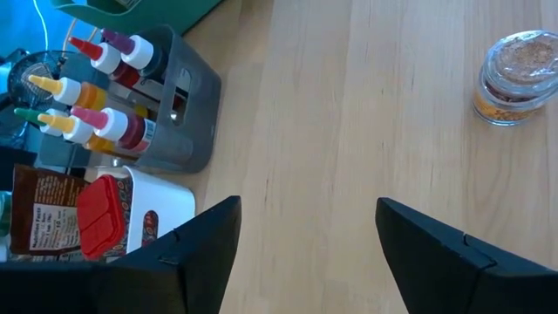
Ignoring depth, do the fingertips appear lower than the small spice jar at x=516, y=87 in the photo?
Yes.

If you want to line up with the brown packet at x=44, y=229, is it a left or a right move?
Left.

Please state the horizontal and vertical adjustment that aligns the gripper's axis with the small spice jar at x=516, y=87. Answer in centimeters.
Right by 12.2 centimeters; up by 4.0 centimeters.

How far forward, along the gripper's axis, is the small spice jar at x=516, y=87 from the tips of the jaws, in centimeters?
6.6 centimeters.

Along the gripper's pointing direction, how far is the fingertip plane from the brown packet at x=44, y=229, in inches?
4.4 inches.

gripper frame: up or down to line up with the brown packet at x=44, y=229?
Down.

